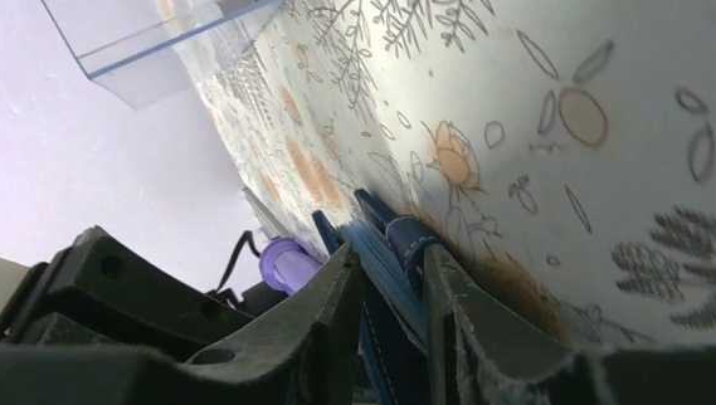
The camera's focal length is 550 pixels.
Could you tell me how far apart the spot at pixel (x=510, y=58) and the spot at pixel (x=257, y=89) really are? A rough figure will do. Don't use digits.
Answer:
Two hundred thirty-nine millimetres
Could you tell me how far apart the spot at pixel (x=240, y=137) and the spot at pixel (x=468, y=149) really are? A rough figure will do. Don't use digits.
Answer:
Four hundred fifteen millimetres
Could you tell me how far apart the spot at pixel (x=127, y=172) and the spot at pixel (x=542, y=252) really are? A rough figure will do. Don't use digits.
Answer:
Seven hundred seventy-five millimetres
